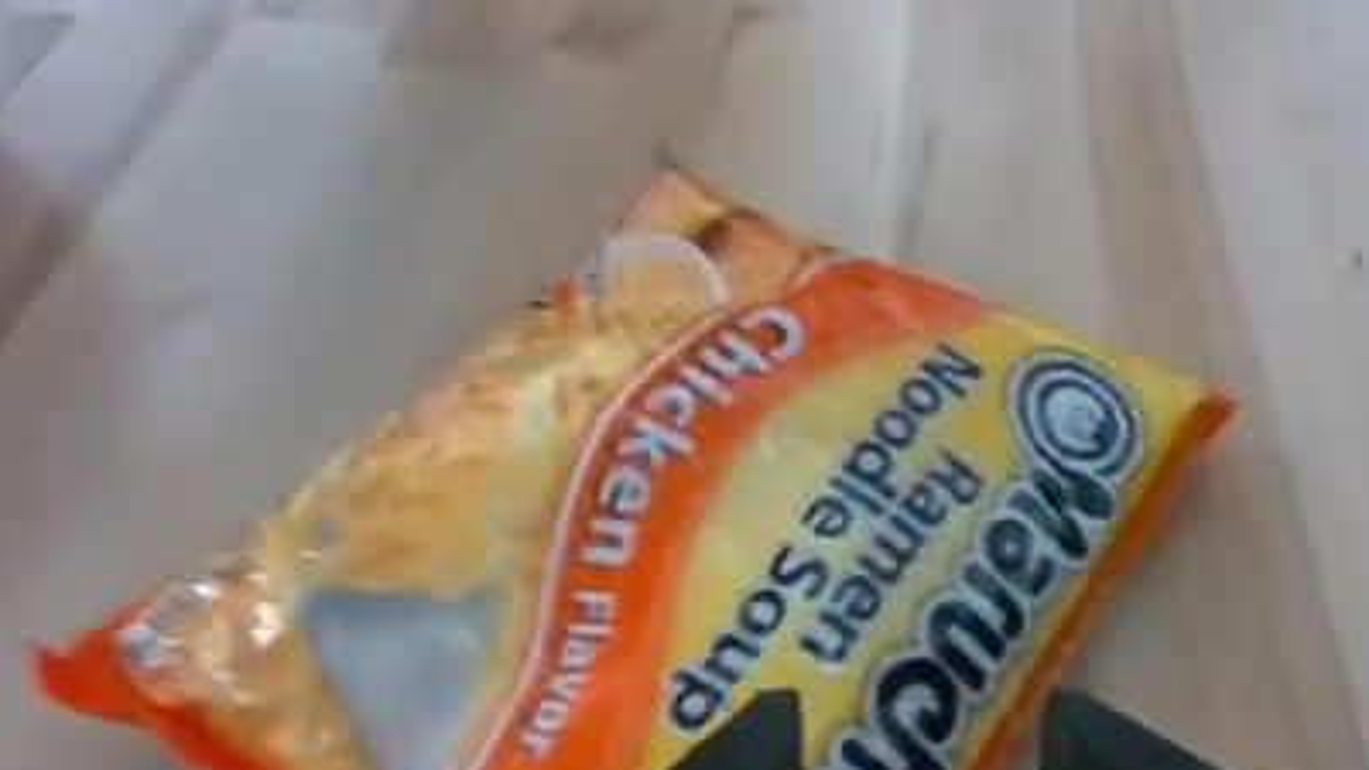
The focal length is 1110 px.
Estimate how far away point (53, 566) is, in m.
0.188
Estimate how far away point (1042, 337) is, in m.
0.176
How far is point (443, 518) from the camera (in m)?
0.156
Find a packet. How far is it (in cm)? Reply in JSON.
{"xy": [771, 477], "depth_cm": 15.8}
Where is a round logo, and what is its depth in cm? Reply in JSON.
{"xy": [1076, 415], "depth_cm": 17.0}
